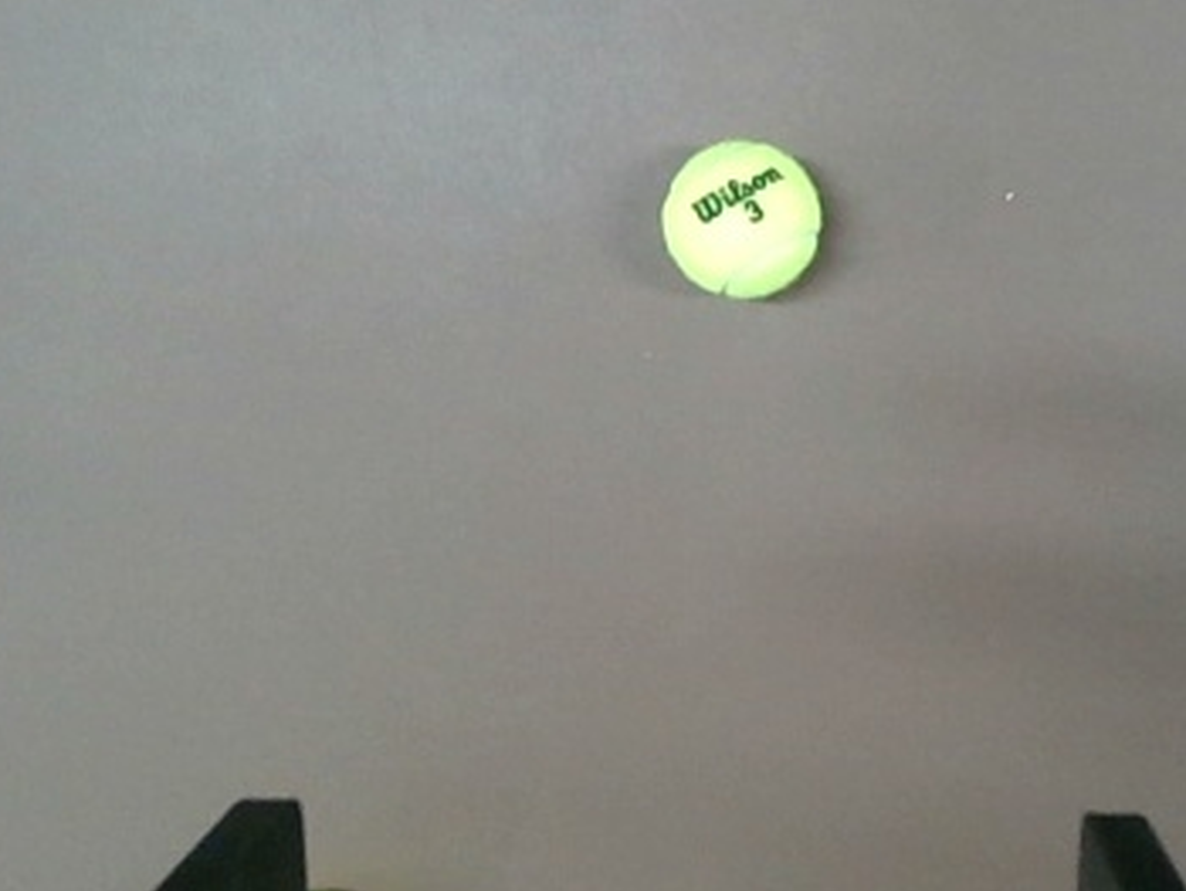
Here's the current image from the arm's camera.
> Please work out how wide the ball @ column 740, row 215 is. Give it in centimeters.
~6.8 centimeters
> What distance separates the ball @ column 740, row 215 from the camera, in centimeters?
~55.2 centimeters
